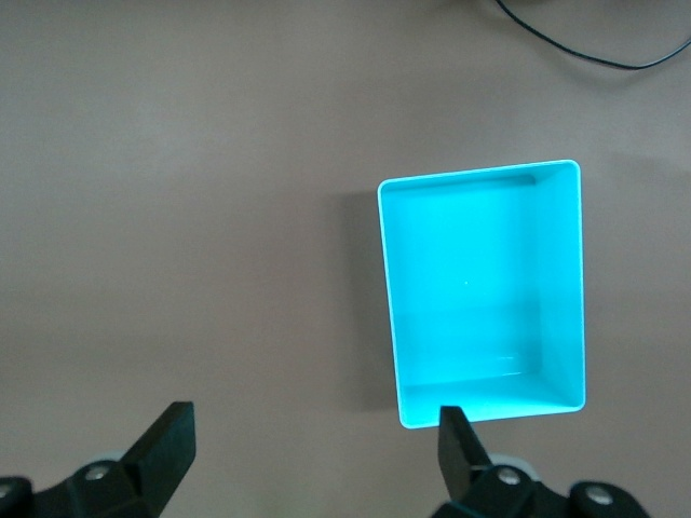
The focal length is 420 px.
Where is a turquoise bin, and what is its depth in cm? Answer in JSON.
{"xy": [483, 243], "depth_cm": 60.5}
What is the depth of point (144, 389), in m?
0.643
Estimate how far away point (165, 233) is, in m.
0.605
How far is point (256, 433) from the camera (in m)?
0.653
